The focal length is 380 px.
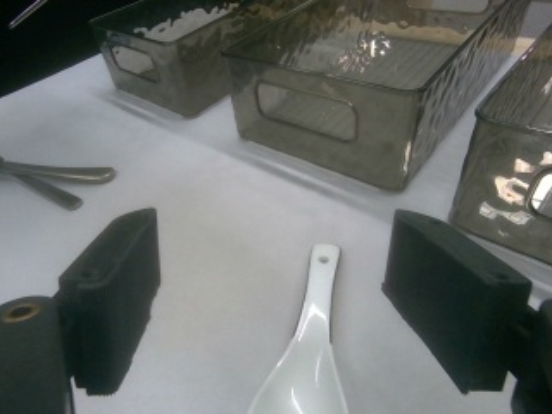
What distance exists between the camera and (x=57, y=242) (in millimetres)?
258

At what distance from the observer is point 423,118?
238mm

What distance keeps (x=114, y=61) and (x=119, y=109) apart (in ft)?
0.17

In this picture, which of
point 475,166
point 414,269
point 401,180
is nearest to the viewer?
point 414,269

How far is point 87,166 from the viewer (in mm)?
324

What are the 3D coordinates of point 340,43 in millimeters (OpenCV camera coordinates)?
(70, -179, 418)

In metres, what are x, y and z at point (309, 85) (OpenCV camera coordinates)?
(0.021, -0.080, 0.248)

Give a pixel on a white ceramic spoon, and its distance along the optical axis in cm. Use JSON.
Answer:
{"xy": [306, 363], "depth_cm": 18.4}

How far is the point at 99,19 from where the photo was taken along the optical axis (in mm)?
389

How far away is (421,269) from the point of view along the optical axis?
0.09 m

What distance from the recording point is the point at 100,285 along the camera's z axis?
63 mm

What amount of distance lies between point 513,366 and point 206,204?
22.5 centimetres

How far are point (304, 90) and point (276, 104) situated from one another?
3.2cm

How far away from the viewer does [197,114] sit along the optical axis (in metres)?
0.37

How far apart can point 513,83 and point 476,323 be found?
0.651ft

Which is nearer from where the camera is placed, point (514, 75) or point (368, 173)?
point (514, 75)

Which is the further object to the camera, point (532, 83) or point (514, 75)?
point (532, 83)

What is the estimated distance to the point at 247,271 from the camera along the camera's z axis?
0.750 feet

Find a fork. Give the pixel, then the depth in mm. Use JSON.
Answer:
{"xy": [21, 173], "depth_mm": 316}
